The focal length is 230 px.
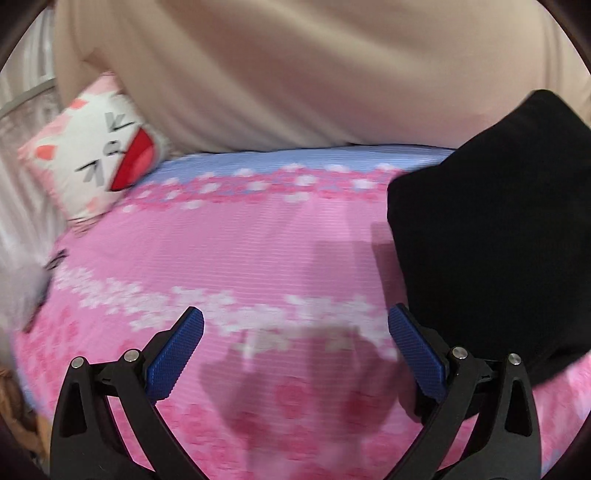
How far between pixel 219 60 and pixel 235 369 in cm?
49.1

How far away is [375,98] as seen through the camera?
326mm

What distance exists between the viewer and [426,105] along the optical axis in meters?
0.309

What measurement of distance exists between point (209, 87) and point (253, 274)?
39.1 cm

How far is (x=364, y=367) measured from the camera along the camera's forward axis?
0.551 feet

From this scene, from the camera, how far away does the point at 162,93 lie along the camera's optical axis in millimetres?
378

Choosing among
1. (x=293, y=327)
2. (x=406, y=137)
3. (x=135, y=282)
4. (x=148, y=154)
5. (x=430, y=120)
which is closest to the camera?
(x=293, y=327)

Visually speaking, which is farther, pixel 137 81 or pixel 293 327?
pixel 137 81

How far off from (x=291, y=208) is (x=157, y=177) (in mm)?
408

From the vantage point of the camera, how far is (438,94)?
28.2 centimetres

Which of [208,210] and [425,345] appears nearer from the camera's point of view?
[425,345]

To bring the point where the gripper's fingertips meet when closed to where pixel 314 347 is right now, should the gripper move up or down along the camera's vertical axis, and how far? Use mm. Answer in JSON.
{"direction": "down", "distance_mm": 62}

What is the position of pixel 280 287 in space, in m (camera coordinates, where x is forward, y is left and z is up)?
(0.239, 0.014, -0.051)

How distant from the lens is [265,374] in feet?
0.565

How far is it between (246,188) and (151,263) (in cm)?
21.1

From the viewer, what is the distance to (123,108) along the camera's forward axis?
37.6 cm

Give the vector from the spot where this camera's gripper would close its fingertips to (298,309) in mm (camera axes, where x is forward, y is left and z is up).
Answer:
(88, -4, -34)

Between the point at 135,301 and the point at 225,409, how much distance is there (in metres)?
0.183

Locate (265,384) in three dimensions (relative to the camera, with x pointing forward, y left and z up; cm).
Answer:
(16.6, 2.5, -12.4)

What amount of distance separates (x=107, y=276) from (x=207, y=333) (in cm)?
22.1

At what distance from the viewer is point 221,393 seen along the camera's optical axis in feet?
0.524

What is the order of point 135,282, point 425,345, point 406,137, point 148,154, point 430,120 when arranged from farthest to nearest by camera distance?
point 148,154
point 406,137
point 430,120
point 135,282
point 425,345

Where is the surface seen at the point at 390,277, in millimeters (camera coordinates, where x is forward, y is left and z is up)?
(232, -106, -41)

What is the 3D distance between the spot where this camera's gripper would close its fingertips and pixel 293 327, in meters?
0.088

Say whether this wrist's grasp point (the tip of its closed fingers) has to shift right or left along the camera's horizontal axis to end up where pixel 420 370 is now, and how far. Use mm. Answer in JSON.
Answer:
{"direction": "right", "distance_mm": 54}

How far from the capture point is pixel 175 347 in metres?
0.081

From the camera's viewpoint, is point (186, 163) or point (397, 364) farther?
point (186, 163)
